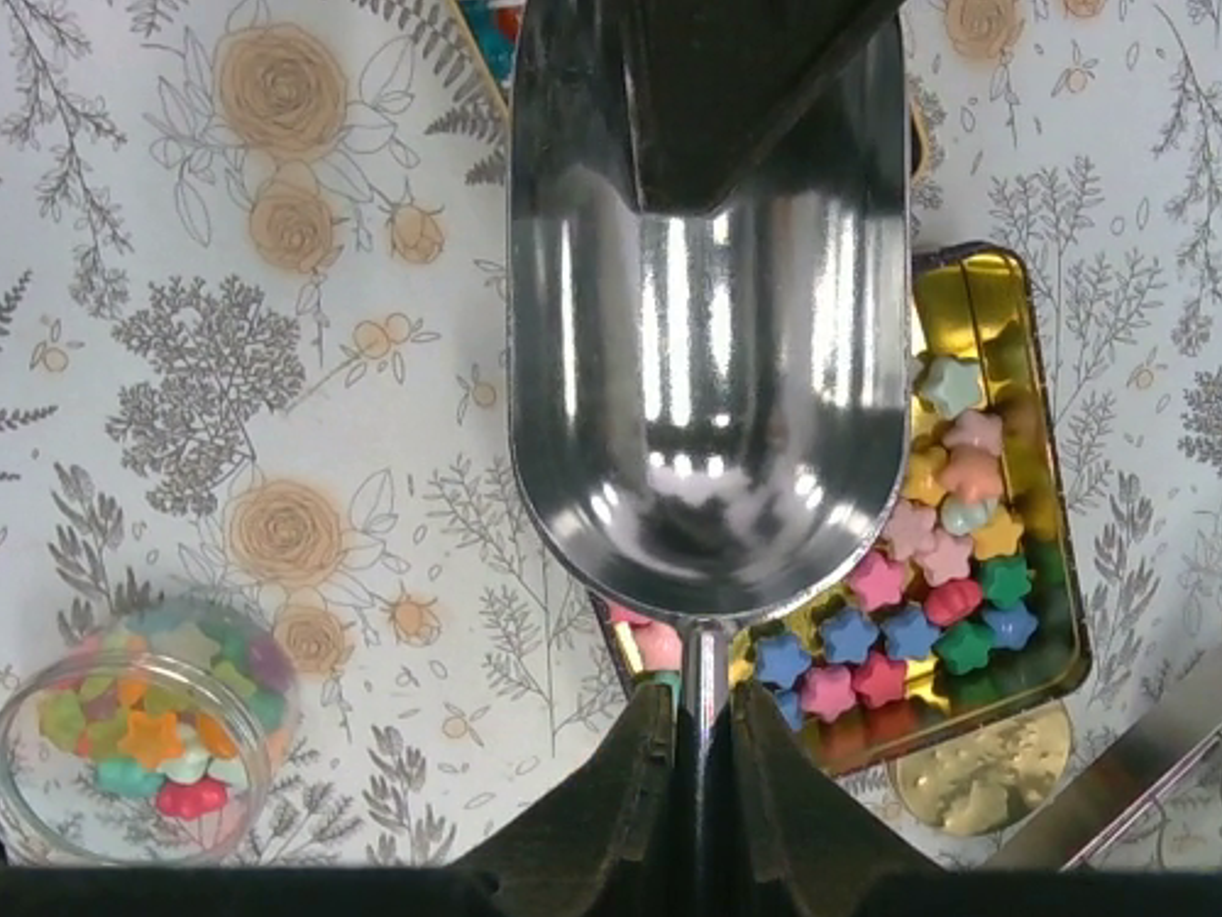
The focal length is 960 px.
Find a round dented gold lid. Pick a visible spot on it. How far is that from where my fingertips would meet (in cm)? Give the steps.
Where the fingertips would meet: pixel (705, 706), depth ~ 14.9 cm
Round dented gold lid: pixel (971, 786), depth ~ 42.2 cm
Forward = object depth - fingertip depth = 42.2 - 14.9 = 27.3 cm
Right of the fingertips ~ 11.4 cm
Down from the fingertips ~ 7.0 cm
Straight-line distance = sqrt(forward**2 + right**2 + down**2) = sqrt(27.3**2 + 11.4**2 + 7.0**2) = 30.4 cm
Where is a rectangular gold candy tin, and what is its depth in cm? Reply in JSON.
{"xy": [971, 292], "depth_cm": 33.2}
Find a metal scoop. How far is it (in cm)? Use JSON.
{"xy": [709, 399], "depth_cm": 11.6}
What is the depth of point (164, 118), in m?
0.301
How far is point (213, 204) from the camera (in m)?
0.311
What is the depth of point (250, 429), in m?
0.335
